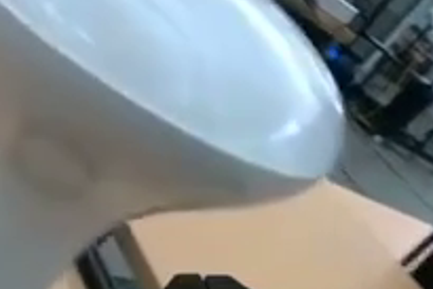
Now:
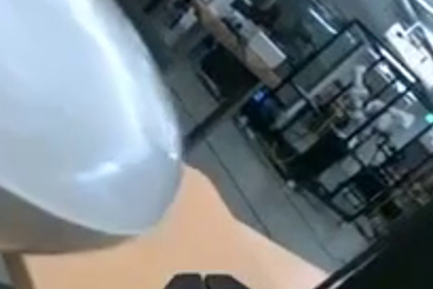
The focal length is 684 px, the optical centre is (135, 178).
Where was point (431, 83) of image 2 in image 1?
out of view
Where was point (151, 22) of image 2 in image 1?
out of view
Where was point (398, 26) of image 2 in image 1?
out of view
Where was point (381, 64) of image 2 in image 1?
out of view
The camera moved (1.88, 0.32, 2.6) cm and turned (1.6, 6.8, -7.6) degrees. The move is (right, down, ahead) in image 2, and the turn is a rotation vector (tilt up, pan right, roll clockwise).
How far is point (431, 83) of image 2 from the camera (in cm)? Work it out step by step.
Match in image 1: out of view, so can't triangulate
Depth by eye ≈ 488.0 cm
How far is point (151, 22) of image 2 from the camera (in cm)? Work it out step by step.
Match in image 1: out of view, so can't triangulate
Depth by eye ≈ 374.1 cm
